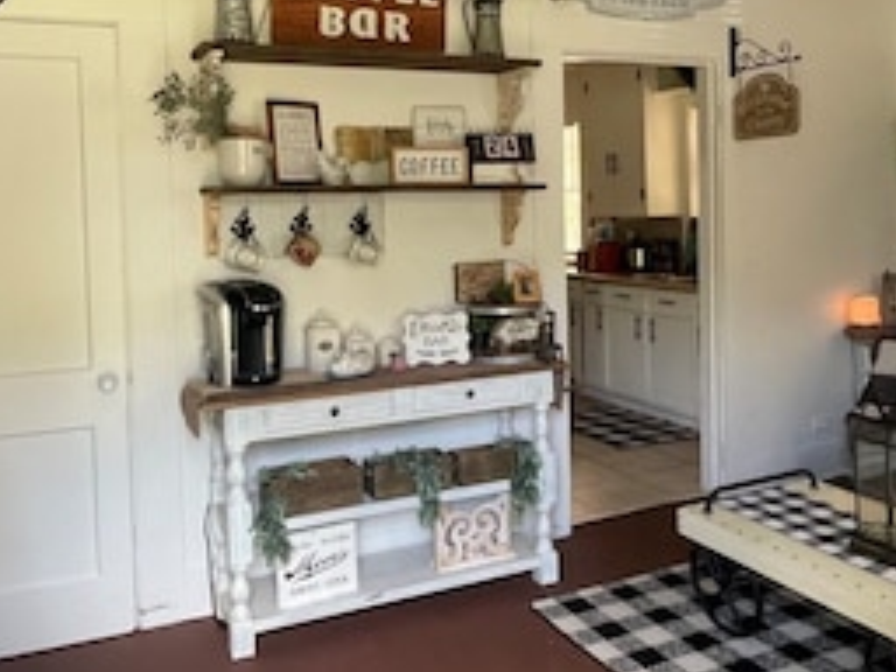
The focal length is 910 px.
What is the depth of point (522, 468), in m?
3.320
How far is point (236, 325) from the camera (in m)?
2.912
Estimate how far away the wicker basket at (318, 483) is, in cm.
300.0
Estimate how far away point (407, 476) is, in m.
3.142
